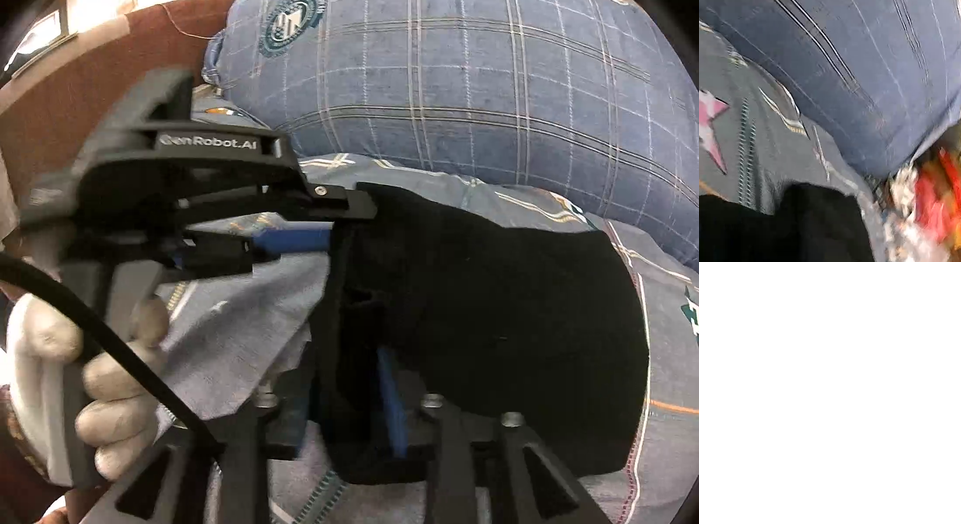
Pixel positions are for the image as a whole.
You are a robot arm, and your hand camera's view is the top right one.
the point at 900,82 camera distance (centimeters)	56.5
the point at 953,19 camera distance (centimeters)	53.2
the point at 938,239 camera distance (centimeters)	86.8
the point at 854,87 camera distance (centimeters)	50.2
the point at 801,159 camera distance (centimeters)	35.6
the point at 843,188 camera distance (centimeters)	49.3
